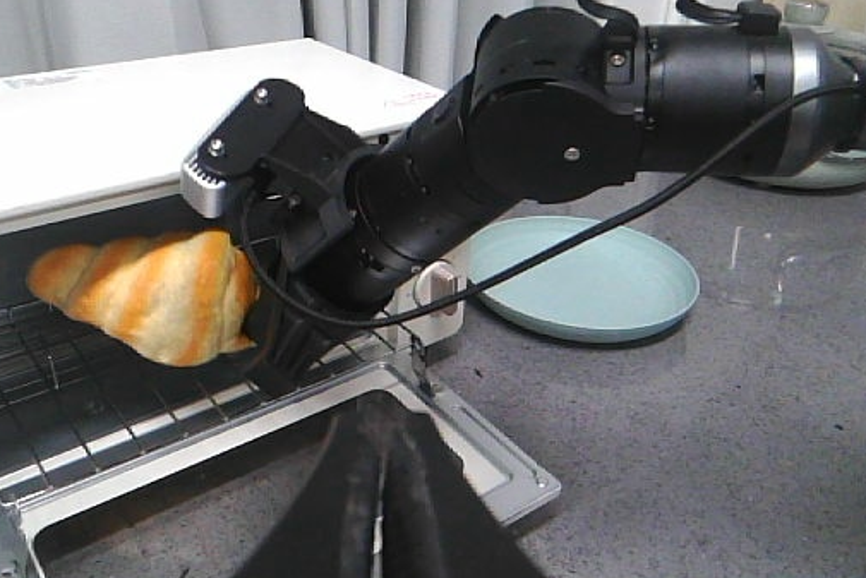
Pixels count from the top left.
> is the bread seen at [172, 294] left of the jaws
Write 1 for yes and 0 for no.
1
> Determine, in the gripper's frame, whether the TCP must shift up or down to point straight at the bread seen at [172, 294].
down
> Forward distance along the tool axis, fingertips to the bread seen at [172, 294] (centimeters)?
32.6
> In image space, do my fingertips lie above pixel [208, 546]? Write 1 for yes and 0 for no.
1
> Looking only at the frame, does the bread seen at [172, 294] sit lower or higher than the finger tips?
higher
